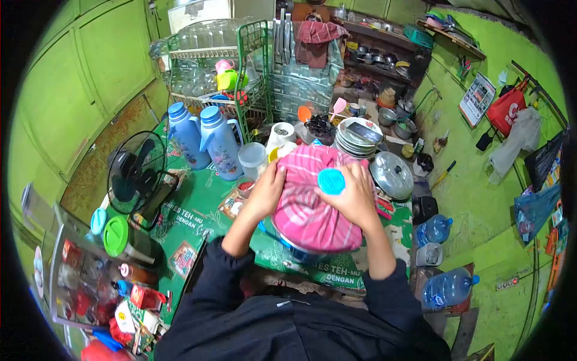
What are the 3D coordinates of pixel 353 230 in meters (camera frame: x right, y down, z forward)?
(0.122, 0.109, 0.346)

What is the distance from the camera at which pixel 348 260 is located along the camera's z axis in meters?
0.664

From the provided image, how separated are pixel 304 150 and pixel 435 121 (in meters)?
2.258

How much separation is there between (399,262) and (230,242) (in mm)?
361

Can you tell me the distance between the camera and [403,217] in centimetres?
76.8

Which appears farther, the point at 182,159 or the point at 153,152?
the point at 182,159

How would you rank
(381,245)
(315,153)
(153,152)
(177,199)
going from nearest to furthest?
1. (381,245)
2. (315,153)
3. (153,152)
4. (177,199)

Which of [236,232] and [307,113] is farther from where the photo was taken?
[307,113]

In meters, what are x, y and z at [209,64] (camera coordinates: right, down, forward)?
(-0.479, -0.645, 0.846)

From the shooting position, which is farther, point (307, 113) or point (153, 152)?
point (307, 113)

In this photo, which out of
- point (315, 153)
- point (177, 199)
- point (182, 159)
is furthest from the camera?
point (182, 159)

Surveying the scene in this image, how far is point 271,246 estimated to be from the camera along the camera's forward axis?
2.248 ft

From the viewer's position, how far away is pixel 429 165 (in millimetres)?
1747

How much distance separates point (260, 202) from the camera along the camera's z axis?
345 mm

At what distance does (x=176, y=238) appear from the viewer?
2.169ft

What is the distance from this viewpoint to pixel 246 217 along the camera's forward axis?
33.8cm

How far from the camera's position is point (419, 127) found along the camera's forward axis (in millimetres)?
2123

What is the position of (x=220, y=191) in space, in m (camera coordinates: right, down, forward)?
(-0.337, 0.073, 0.823)

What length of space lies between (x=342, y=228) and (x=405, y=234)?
0.589 metres

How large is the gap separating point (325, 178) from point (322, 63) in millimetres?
546

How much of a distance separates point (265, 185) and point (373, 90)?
3.195 metres

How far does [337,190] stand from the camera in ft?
1.204

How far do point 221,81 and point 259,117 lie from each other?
1.185 feet
